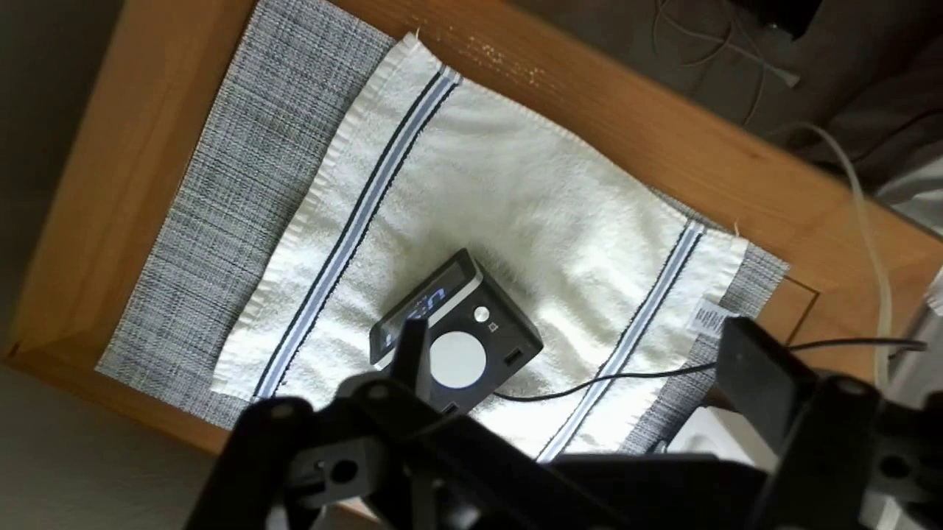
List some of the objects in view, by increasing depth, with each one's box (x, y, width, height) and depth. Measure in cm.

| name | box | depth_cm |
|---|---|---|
| black digital alarm clock | [370, 249, 173, 164] | 35.9 |
| gray woven placemat | [97, 0, 689, 451] | 39.0 |
| white striped towel | [213, 35, 535, 426] | 39.9 |
| white cable | [774, 122, 118, 268] | 42.9 |

